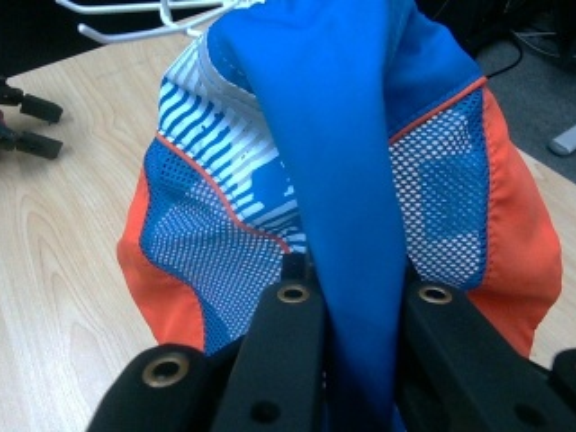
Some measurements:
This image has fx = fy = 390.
distance from the surface at (x=519, y=35) to the cap at (x=344, y=162)?
=> roughly 206.3cm
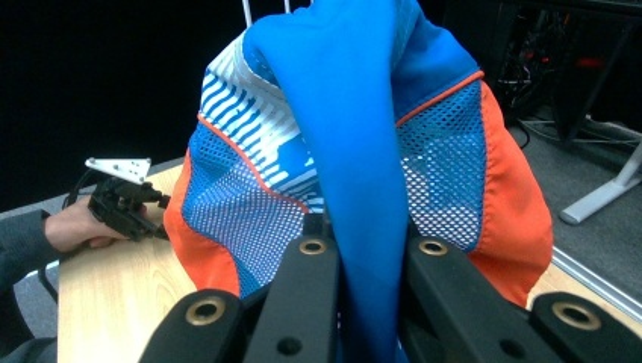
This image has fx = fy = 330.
distance from the cap at (x=356, y=152) to the surface at (x=535, y=152)?
=> roughly 187.1cm
